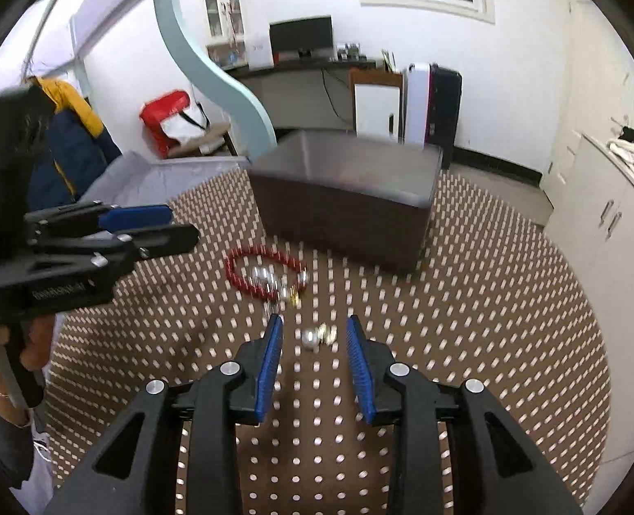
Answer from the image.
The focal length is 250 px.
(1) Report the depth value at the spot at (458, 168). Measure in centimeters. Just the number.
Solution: 169.0
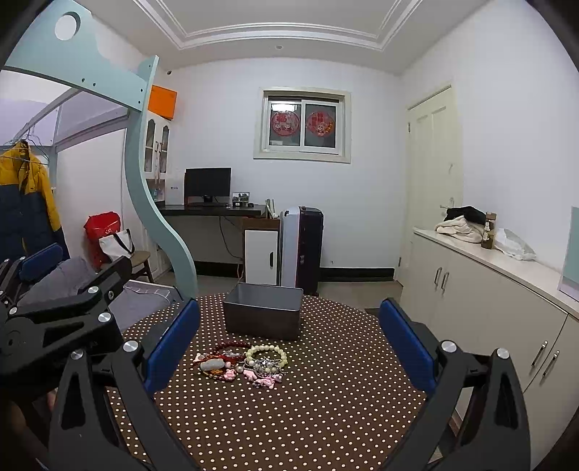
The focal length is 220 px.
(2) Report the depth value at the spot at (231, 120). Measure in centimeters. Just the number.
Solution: 212.6
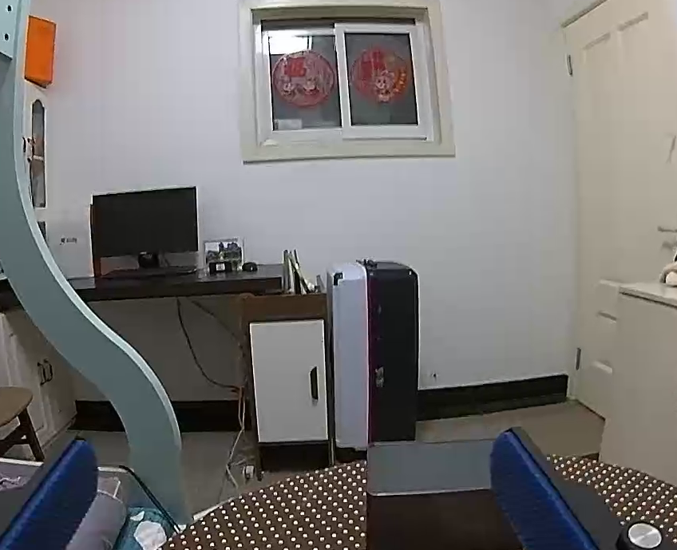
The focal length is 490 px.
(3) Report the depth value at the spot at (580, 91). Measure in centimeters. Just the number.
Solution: 219.8
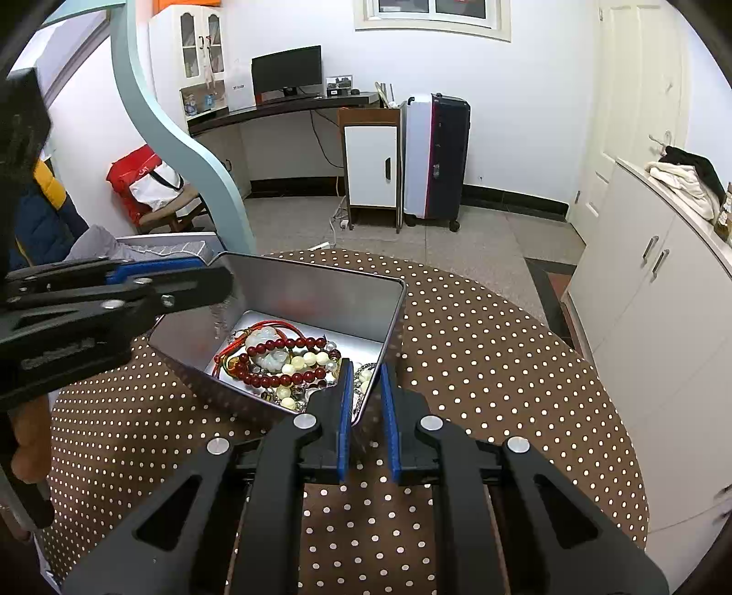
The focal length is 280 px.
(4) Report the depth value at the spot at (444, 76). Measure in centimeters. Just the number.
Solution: 135.9
